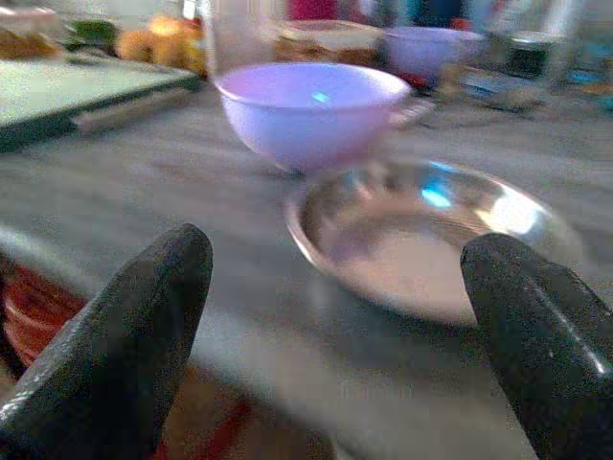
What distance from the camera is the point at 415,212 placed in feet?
0.732

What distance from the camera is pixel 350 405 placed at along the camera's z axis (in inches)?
5.28

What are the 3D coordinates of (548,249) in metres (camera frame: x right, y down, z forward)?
(0.111, 0.012, 0.177)

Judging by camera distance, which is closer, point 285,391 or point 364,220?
point 285,391

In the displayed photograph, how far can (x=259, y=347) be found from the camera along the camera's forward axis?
0.155m

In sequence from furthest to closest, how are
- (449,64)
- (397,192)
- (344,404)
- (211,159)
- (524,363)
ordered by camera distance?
(449,64), (211,159), (397,192), (344,404), (524,363)

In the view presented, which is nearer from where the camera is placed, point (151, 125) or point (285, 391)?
point (285, 391)

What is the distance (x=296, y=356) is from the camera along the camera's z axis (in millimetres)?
151

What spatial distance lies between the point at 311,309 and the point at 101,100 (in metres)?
0.355

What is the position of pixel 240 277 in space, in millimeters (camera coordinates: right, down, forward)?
(-32, 26, 188)

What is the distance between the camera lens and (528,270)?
0.075 meters

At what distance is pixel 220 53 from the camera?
0.425 metres

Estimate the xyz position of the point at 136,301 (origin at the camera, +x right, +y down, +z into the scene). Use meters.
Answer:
(-0.028, 0.013, 0.065)

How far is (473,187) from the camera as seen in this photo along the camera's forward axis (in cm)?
21.5

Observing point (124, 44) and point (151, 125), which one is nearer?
point (151, 125)

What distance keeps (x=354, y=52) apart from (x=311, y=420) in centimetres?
46.1

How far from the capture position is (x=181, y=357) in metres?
0.076

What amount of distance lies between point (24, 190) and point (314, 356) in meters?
0.244

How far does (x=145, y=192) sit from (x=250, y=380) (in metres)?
0.171

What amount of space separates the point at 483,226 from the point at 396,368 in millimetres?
104

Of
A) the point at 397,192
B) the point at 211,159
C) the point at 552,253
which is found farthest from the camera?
the point at 211,159

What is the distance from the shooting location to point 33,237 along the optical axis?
0.221m

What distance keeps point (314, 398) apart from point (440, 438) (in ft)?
0.140
